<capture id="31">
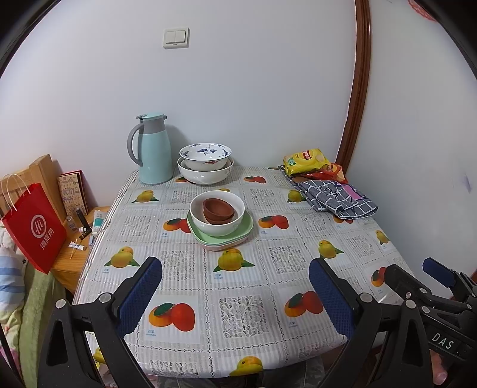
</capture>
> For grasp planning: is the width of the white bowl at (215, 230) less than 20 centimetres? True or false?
true
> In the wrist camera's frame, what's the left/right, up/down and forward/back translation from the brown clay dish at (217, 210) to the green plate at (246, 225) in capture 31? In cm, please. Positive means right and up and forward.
(+6.5, -3.4, -1.0)
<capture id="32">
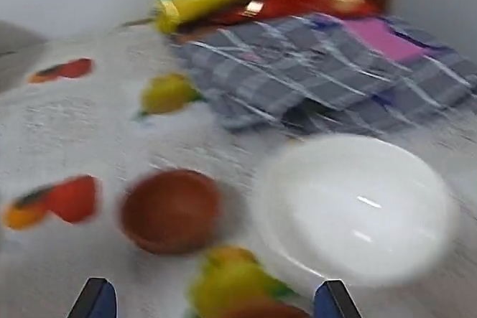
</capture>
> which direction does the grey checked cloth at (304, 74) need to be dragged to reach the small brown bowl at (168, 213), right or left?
left
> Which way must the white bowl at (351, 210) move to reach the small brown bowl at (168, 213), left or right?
left
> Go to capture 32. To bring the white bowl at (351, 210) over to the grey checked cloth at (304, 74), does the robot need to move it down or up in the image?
up
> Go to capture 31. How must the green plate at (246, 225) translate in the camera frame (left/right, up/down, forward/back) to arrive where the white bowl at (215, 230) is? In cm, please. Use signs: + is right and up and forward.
(-6.3, -0.7, -4.6)
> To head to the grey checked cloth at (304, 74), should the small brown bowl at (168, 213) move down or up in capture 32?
up
